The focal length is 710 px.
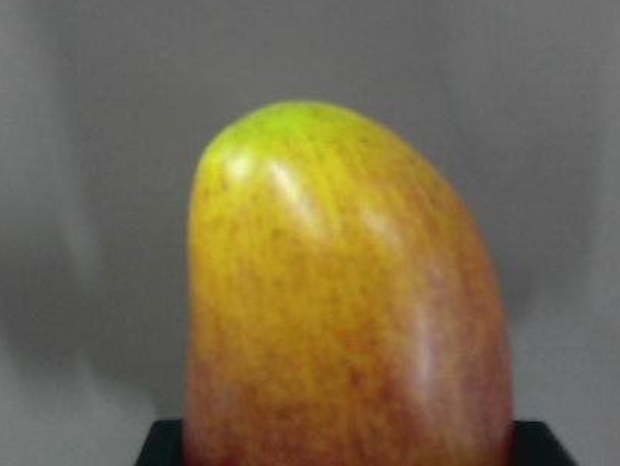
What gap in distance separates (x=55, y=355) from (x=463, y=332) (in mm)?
91

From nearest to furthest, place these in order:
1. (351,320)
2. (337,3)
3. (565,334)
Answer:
(351,320) → (337,3) → (565,334)

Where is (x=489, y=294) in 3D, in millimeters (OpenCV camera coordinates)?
(34, 12, 134)

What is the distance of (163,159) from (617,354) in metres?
0.116

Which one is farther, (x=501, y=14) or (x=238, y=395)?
(x=501, y=14)

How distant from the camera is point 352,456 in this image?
4.76 inches

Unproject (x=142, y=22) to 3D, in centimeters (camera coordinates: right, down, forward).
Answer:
(-3.5, -4.4, 14.4)

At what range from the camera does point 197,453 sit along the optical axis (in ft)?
0.429

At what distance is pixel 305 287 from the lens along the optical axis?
0.120 meters

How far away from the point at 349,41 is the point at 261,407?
0.078 metres

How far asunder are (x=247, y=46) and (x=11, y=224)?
0.209 feet

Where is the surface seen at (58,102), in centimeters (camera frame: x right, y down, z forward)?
(-5.3, -2.7, 14.6)

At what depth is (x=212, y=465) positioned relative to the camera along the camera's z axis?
0.128 meters

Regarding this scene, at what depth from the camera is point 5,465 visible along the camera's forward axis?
0.162 metres

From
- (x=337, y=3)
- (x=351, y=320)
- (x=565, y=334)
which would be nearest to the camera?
(x=351, y=320)

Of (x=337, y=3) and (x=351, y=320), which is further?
(x=337, y=3)

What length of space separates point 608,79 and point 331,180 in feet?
0.247

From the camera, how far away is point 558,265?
6.56 inches

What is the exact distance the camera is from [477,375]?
0.129 metres

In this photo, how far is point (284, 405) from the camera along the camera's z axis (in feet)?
0.398

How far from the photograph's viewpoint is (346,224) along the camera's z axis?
120 millimetres

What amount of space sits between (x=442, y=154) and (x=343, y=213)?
0.046 meters

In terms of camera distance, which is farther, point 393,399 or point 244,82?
point 244,82
